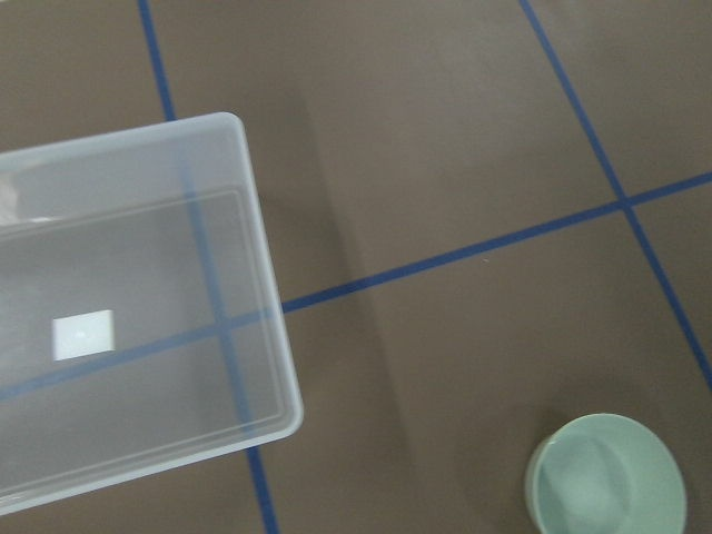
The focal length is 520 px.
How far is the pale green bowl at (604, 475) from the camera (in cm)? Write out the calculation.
Actual size ≈ 12.4 cm
Opposite edges: (526, 473), (680, 473)
Size in the image = 680 - 526 = 154 px
Distance from the camera = focal length * actual size / size in the image = 520 * 12.4 / 154 = 41.9 cm
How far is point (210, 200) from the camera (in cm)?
47.2
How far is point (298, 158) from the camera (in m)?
0.491
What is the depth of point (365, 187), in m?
0.489
